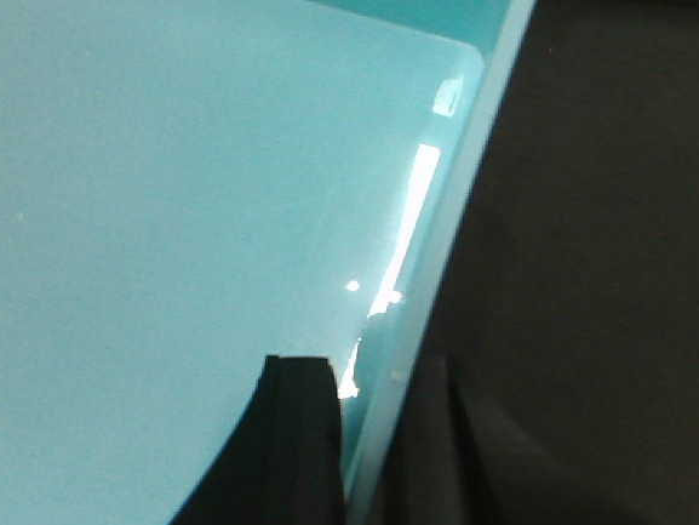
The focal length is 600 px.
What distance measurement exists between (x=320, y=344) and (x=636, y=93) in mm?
623

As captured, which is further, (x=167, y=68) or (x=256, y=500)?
(x=167, y=68)

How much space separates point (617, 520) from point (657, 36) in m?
0.81

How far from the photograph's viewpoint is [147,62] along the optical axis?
0.22m

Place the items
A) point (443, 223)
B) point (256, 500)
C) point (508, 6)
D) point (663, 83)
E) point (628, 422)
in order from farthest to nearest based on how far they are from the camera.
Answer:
point (663, 83)
point (628, 422)
point (508, 6)
point (443, 223)
point (256, 500)

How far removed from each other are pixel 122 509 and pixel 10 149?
129 mm

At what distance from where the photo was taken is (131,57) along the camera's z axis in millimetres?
216

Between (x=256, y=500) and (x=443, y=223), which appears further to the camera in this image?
(x=443, y=223)

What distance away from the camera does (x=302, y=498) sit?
7.6 cm

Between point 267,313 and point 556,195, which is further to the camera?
point 556,195

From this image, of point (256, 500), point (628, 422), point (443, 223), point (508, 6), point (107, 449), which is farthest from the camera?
point (628, 422)

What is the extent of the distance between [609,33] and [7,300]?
76.5 cm

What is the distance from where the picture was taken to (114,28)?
21.8 cm

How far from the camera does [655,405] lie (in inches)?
18.37

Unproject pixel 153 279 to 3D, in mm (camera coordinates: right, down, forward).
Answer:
(-67, 6, 207)

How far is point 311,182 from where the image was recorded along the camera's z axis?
0.21m

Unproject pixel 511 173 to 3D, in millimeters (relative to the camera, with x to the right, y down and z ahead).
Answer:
(171, -94, 627)

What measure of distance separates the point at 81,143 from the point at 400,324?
150 mm

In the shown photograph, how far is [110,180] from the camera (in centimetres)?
21.1

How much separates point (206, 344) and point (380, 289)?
0.06 metres

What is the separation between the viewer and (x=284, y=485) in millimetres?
78

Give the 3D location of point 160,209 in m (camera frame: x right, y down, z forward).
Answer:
(-0.066, -0.019, 0.210)

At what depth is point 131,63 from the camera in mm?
216
